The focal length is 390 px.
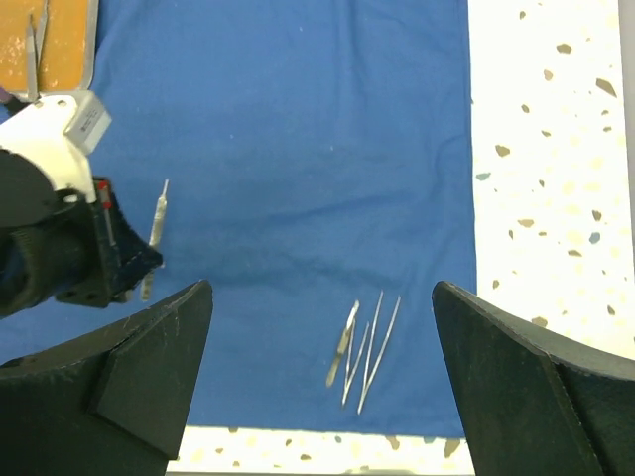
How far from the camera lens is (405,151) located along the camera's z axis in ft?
1.482

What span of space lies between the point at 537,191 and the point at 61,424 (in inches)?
19.27

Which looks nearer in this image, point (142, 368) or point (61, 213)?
point (142, 368)

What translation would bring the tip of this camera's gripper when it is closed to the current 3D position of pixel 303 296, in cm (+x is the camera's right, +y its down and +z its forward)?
(-2.4, 4.0, 29.2)

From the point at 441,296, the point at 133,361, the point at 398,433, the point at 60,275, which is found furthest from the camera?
the point at 398,433

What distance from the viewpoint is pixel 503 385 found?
0.300ft

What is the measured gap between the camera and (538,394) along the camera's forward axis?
0.076 meters

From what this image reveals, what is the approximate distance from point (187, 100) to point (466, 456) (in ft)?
1.712

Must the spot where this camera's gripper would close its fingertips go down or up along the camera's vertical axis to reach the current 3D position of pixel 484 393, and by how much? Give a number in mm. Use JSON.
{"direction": "down", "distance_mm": 21}

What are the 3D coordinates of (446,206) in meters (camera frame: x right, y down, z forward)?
(0.138, -0.043, 0.445)

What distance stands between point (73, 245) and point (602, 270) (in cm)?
51.9

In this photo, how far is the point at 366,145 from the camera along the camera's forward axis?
45.3cm

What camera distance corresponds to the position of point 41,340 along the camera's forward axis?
0.446 metres

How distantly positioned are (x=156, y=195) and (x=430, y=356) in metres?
0.362

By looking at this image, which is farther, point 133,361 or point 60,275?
point 60,275

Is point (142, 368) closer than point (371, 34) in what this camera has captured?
Yes

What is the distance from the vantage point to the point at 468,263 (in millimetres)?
441

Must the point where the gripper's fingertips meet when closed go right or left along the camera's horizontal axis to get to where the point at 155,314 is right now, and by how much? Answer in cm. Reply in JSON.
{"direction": "left", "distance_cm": 4.5}

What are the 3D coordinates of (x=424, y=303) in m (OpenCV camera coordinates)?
(0.110, 0.067, 0.436)

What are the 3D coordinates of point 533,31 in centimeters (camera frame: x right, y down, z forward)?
(25.0, -25.6, 46.3)

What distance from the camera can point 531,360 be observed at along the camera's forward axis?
0.259ft

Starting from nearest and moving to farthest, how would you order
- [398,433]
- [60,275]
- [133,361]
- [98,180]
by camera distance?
[133,361] < [60,275] < [98,180] < [398,433]

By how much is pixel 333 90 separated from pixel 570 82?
0.280 metres

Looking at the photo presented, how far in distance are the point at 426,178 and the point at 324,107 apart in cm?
14.4

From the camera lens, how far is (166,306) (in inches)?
4.45

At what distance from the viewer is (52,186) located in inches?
9.47

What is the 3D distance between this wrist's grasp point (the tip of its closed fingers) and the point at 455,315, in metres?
0.050
